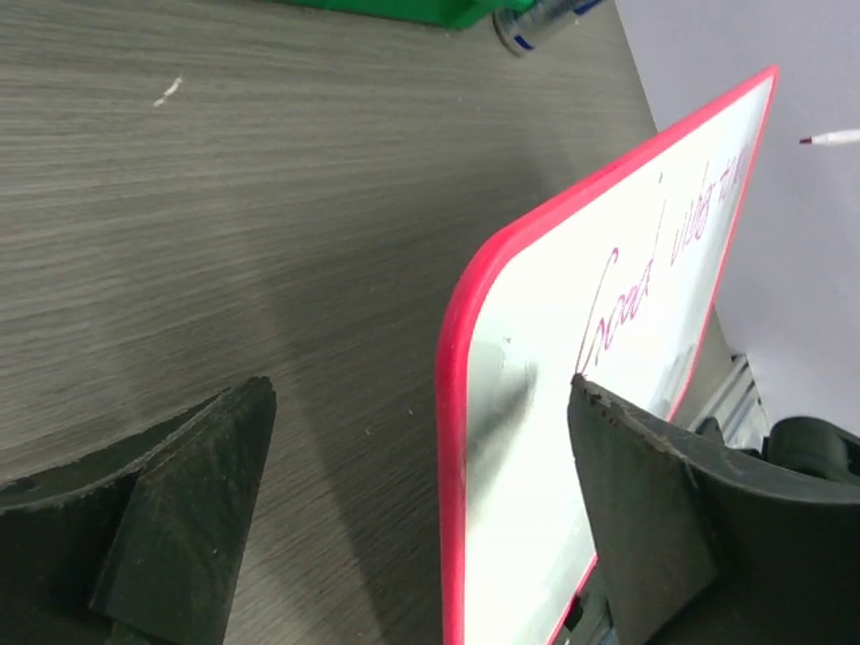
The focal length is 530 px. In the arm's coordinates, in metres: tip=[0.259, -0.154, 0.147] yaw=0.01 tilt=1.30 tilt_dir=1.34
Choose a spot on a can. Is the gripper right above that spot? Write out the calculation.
Can: at (520, 30)
Going straight down, the gripper lands at: (419, 390)
Gap right in the image ~ 0.206 m
Gap up in the image ~ 0.377 m
Image right, in the arm's axes = (cos(yaw), sin(yaw)) = (cos(0.01), sin(0.01)) = (1.000, 0.010)
Image up, in the arm's axes = (-sin(yaw), cos(yaw)) = (-0.010, 1.000)
Move = gap right * image right + gap up * image up = 0.206 * (1.000, 0.010) + 0.377 * (-0.010, 1.000) = (0.202, 0.379) m
Target = tip + move = (0.259, -0.154) + (0.202, 0.379) = (0.461, 0.225) m
Length of the move = sqrt(0.202**2 + 0.379**2) = 0.429 m
Lined up (within 0.02 m)? 0.429 >= 0.02, so no
